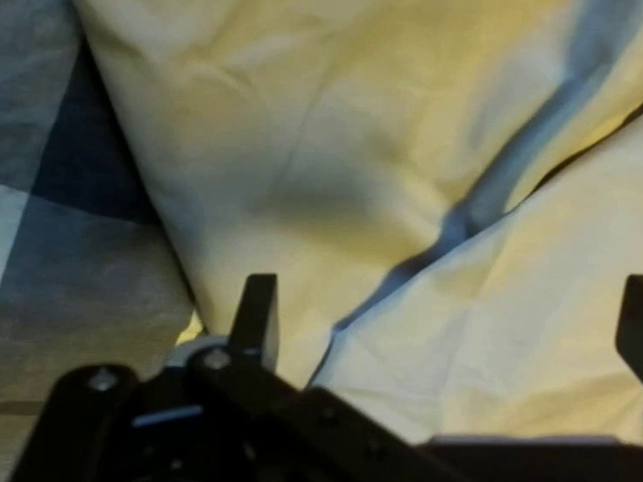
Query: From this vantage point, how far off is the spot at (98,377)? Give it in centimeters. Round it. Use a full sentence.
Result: The z-distance from the camera to the spot at (98,377) is 11 cm.
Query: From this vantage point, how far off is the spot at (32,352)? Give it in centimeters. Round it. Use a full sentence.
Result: The z-distance from the camera to the spot at (32,352) is 20 cm.
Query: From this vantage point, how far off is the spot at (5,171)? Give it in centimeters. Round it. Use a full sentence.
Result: The z-distance from the camera to the spot at (5,171) is 17 cm.
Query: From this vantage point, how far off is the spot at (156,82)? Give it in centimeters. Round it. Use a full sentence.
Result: The z-distance from the camera to the spot at (156,82) is 17 cm.
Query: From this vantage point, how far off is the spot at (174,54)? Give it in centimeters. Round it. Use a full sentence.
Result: The z-distance from the camera to the spot at (174,54) is 17 cm.
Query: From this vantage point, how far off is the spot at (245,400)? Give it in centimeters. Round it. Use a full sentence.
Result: The z-distance from the camera to the spot at (245,400) is 10 cm.
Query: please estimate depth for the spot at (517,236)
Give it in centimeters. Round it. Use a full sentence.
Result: The distance between the lens and the spot at (517,236) is 24 cm.
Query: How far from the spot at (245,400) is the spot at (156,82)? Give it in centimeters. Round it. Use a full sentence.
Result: A string stretched from the spot at (156,82) to the spot at (245,400) would measure 10 cm.
